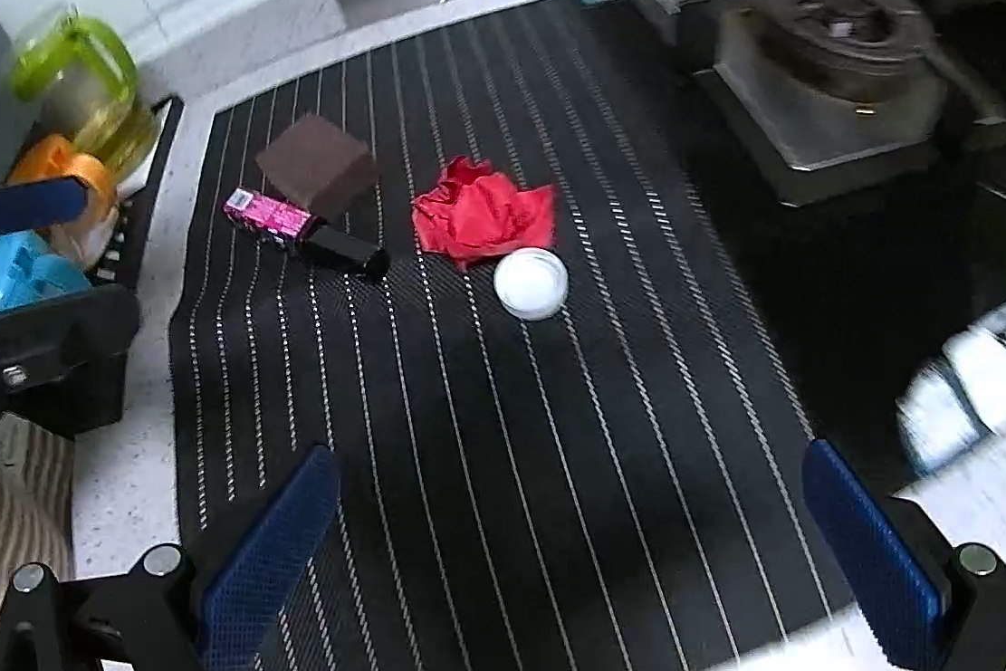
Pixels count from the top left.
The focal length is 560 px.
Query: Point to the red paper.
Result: (483, 215)
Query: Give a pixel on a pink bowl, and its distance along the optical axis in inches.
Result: no pink bowl in this image
